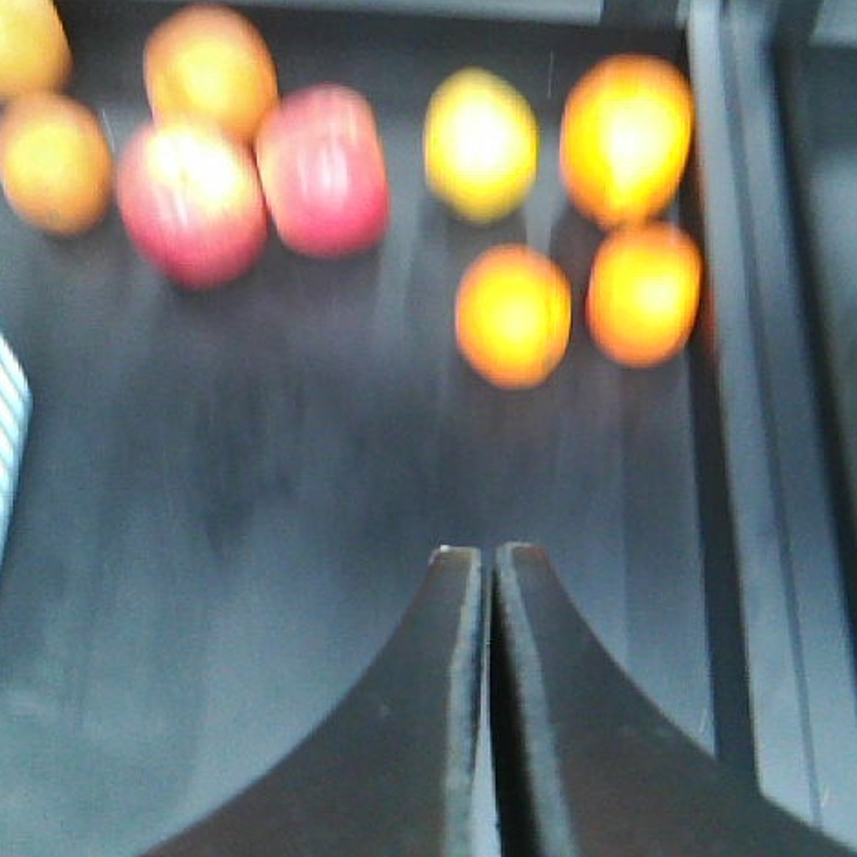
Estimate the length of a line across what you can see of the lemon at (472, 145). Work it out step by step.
Physical size ≈ 8.0 cm
Edge pixels: (424, 145), (536, 145)
Size in the image = 536 - 424 = 112 px
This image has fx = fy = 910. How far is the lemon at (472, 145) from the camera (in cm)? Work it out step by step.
Depth = focal length × physical size / size in the image = 910 × 8.0 / 112 = 65.0 cm
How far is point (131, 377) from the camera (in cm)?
61.5
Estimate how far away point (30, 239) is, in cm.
68.0
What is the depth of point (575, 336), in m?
0.639
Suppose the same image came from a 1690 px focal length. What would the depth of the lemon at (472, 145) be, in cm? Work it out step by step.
Depth = focal length × physical size / size in the image = 1690 × 8.0 / 112 = 120.7 cm
